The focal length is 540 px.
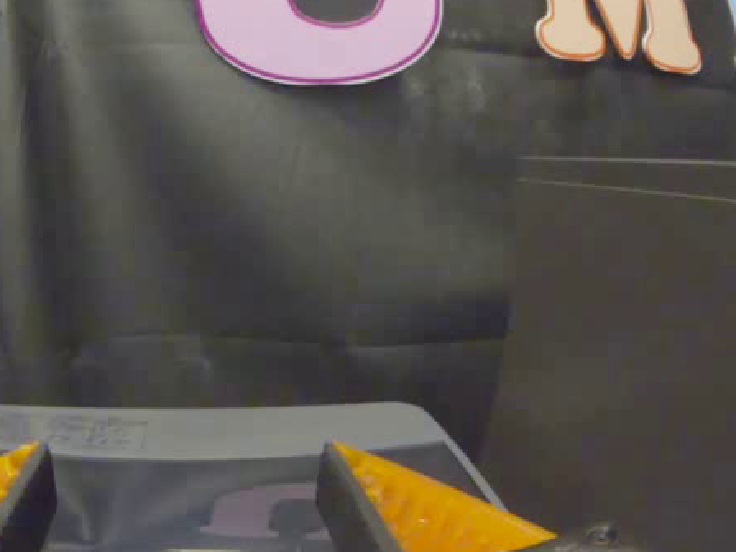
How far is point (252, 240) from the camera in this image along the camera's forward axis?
566mm

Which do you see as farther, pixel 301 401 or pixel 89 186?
pixel 301 401

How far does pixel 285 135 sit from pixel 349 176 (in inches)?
3.34

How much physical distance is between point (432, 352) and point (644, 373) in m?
0.413

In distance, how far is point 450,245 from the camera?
0.613 meters

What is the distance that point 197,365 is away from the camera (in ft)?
1.948

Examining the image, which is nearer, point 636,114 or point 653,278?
point 653,278

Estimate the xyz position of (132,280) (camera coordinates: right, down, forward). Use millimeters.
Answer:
(-250, 8, 536)

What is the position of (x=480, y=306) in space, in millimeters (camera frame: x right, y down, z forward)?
(138, 43, 642)

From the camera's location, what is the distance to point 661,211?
223 mm

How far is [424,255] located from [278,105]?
0.247 meters

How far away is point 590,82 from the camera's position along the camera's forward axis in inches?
22.76

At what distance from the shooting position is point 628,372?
0.826 feet

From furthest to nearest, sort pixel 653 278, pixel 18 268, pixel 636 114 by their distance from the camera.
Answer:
pixel 636 114
pixel 18 268
pixel 653 278

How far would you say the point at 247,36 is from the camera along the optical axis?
502 millimetres

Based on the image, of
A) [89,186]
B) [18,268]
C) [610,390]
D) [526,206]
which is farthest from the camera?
[89,186]

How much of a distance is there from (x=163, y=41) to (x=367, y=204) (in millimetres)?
297

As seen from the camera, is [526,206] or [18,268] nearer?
[526,206]

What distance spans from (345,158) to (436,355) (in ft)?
0.939

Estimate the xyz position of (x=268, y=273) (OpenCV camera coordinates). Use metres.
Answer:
(-0.108, -0.003, 0.581)

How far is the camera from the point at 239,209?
21.77 inches

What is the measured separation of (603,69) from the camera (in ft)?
1.890

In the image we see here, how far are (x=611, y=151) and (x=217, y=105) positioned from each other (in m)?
0.481
